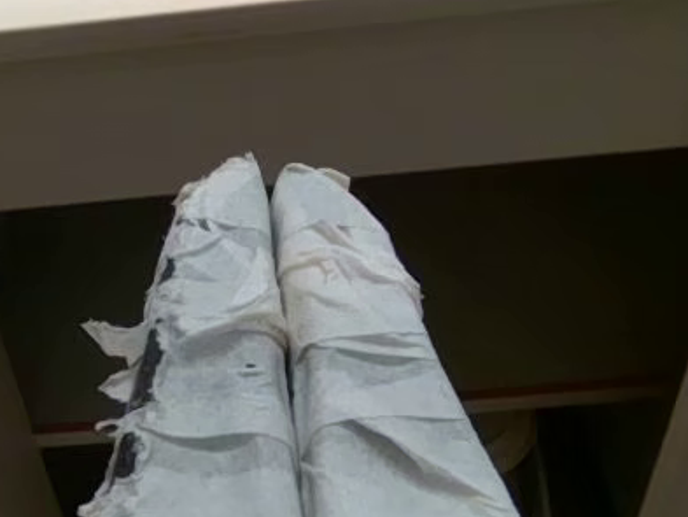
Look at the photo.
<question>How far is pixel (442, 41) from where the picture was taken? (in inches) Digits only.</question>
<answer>18.3</answer>
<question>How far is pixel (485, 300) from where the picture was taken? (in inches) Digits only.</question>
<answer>34.9</answer>
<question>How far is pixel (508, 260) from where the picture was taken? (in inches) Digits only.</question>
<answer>36.0</answer>
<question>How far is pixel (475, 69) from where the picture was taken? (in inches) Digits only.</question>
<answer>18.9</answer>
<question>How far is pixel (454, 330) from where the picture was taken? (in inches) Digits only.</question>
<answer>33.8</answer>
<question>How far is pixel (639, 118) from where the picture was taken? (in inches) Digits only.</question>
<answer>20.5</answer>
